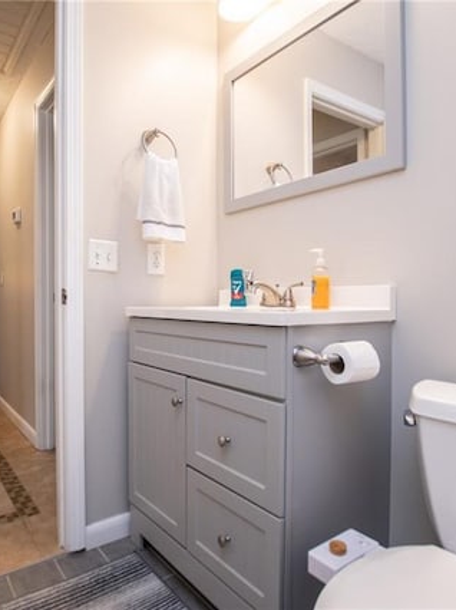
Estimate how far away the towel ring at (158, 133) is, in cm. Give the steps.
Edge pixels: (140, 143), (177, 149)
True span ~ 15.0 cm
Span in the image = sqrt((177 - 140)**2 + (149 - 143)**2) = 37 px
Focal length ~ 420 px
Distance = focal length * true span / span in the image = 420 * 15.0 / 37 = 170.3 cm
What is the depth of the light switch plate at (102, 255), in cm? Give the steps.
Edge pixels: (102, 239), (102, 271)
True span ~ 12.0 cm
Span in the image = 271 - 239 = 32 px
Distance = focal length * true span / span in the image = 420 * 12.0 / 32 = 157.5 cm
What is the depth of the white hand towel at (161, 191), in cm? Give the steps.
Edge pixels: (153, 151), (153, 240)
True span ~ 34.1 cm
Span in the image = 240 - 151 = 89 px
Distance = focal length * true span / span in the image = 420 * 34.1 / 89 = 160.9 cm
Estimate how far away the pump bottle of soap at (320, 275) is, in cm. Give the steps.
Edge pixels: (320, 248), (321, 309)
True span ~ 19.3 cm
Span in the image = sqrt((321 - 320)**2 + (309 - 248)**2) = 61 px
Distance = focal length * true span / span in the image = 420 * 19.3 / 61 = 132.9 cm
